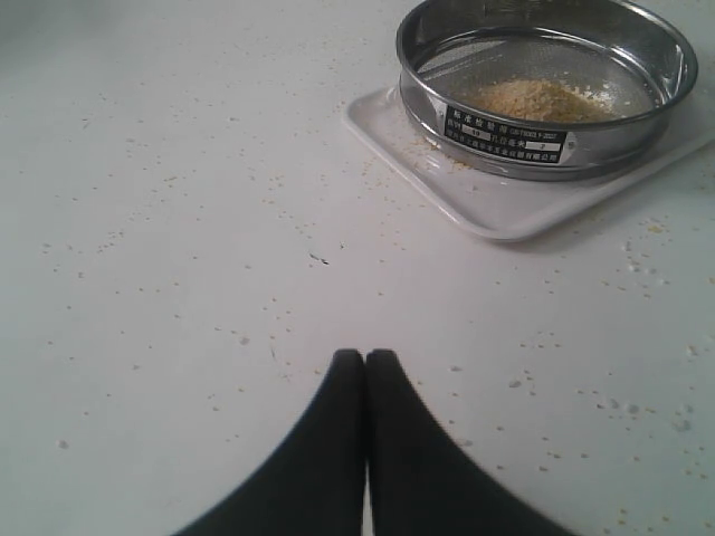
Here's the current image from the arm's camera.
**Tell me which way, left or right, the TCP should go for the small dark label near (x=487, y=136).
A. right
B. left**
A. right

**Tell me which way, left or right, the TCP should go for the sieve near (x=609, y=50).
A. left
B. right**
B. right

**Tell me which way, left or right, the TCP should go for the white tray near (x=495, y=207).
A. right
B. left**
A. right

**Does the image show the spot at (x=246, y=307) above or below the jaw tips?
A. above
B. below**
A. above

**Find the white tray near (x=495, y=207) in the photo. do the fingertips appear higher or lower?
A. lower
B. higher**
A. lower

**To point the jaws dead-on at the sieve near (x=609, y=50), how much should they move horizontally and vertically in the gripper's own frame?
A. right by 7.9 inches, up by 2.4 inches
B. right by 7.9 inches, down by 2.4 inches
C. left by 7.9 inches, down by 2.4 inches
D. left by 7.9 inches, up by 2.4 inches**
A. right by 7.9 inches, up by 2.4 inches

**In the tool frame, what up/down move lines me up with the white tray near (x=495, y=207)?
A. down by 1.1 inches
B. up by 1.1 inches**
A. down by 1.1 inches

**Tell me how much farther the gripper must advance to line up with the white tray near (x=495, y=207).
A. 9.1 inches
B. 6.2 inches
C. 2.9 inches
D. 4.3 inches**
A. 9.1 inches

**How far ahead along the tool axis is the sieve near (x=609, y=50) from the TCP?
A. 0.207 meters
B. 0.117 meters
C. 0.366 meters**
C. 0.366 meters

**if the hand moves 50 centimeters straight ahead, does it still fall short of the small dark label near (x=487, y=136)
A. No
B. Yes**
A. No

